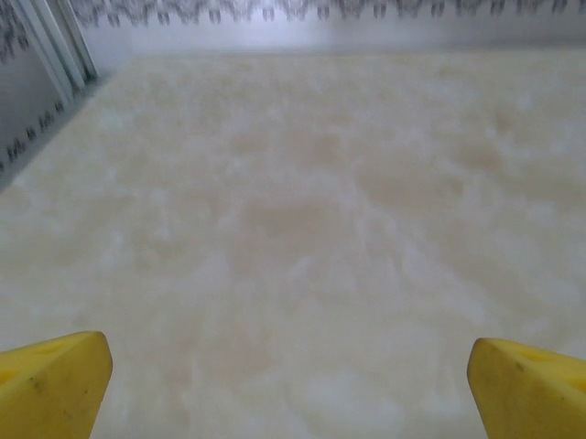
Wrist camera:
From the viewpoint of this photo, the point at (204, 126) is 32 centimeters away.
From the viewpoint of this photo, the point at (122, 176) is 27 centimeters away.
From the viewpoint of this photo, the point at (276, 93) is 35 centimeters away.
